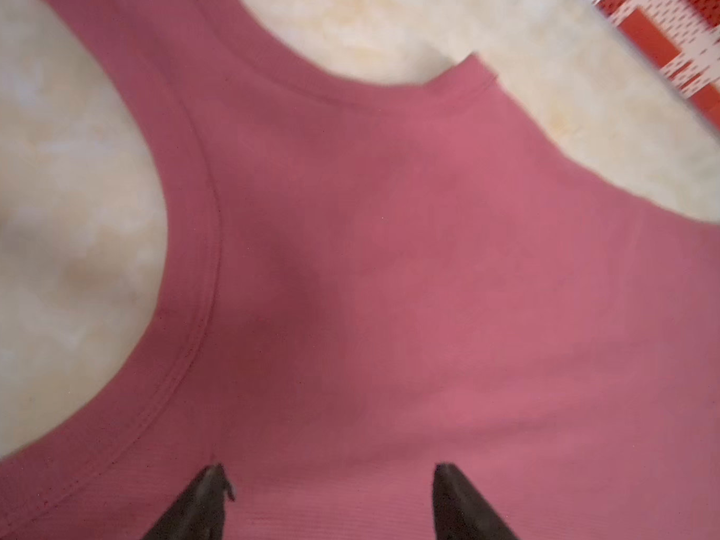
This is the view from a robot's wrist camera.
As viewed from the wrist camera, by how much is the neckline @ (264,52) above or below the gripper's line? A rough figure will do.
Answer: Aligning the fingers with the neckline @ (264,52), as seen in the wrist camera, takes a vertical move of 4 inches up.
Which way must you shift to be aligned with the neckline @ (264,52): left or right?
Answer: Relative to my fingers, the neckline @ (264,52) is on my left.
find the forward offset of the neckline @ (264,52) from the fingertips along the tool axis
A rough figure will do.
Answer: The neckline @ (264,52) lies ahead of the gripper tips, along the gripper axis, by 6 inches.
